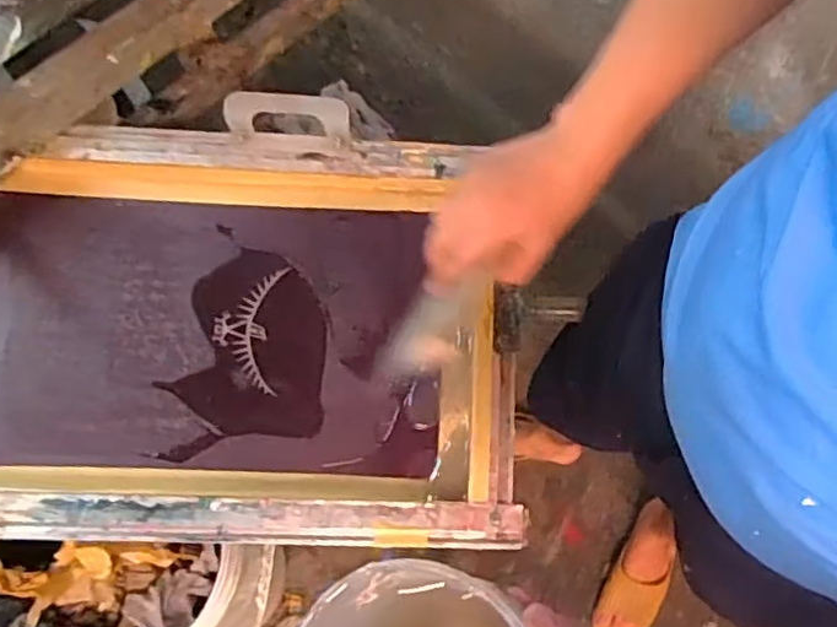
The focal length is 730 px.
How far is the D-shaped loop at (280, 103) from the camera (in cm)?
70.9
